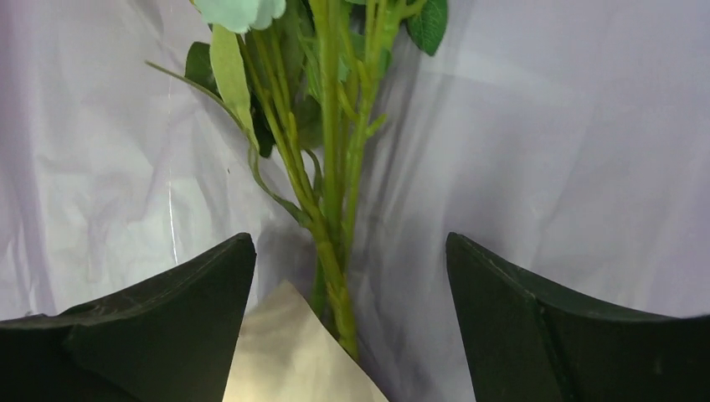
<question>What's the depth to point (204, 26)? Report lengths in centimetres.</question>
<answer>Maybe 16.5 cm.</answer>
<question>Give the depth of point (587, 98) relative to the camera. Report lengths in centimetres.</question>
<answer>Close to 14.5 cm.</answer>
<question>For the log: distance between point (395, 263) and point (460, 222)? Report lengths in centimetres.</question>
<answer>I get 3.3 cm.</answer>
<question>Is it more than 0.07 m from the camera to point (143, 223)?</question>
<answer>yep</answer>
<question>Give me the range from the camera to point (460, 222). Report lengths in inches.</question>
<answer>About 6.0 in.</answer>
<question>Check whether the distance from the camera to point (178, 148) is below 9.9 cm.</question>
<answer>nope</answer>
